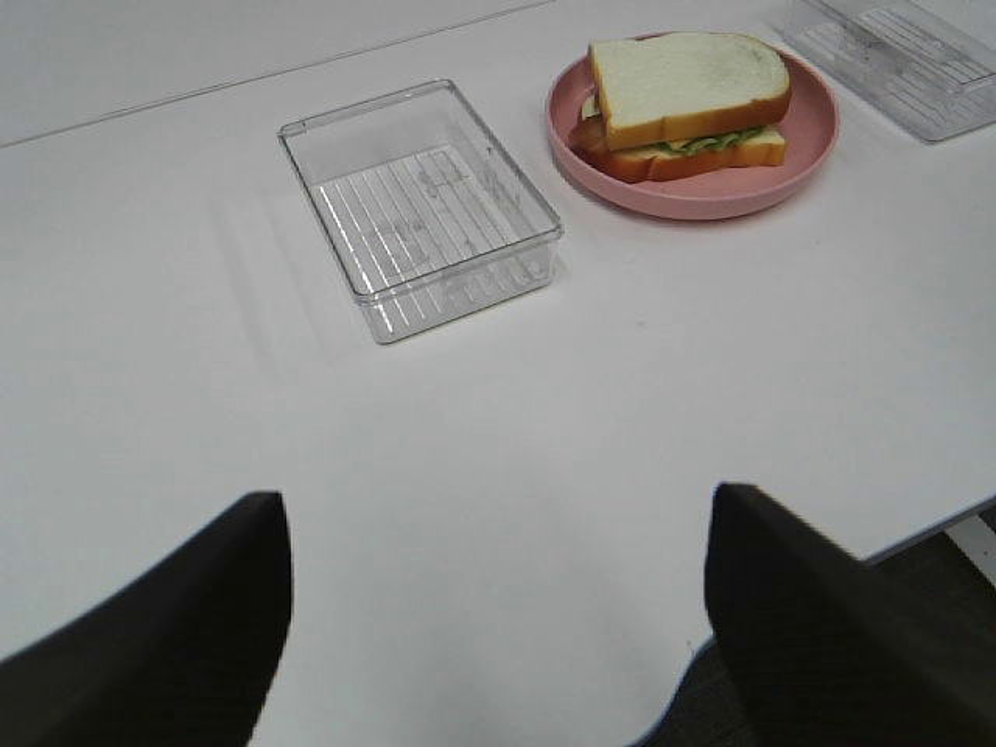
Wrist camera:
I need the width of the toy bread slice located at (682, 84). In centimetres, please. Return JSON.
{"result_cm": 13.3}
